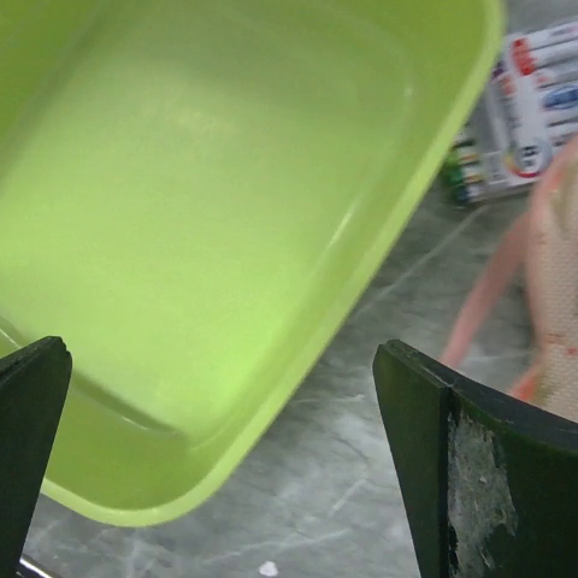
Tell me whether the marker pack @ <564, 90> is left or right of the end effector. Right.
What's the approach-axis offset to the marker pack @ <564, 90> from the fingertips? About 21.0 cm.
